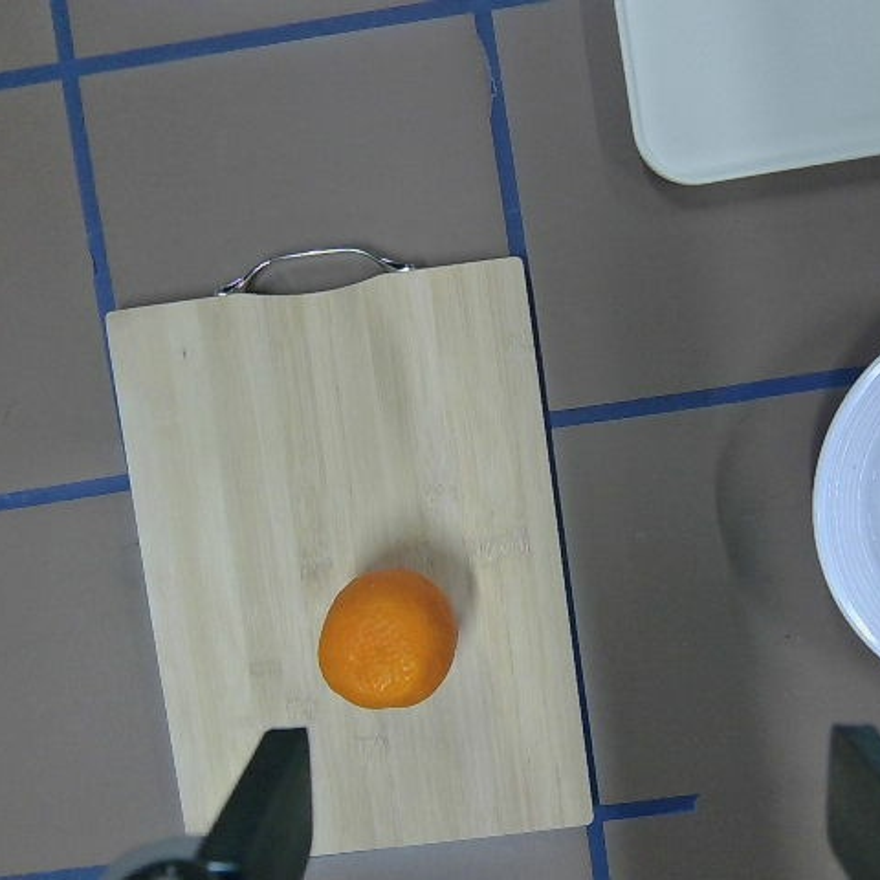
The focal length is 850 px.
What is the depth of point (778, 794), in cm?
50.6
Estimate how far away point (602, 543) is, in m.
0.50
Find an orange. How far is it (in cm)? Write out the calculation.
Pixel: (387, 635)
Endpoints: (319, 638), (457, 638)
Size in the image = 457 - 319 = 138 px
True size ≈ 7.0 cm
Depth = focal length · true size / size in the image = 850 · 7.0 / 138 = 43.1 cm
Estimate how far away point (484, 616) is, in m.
0.49
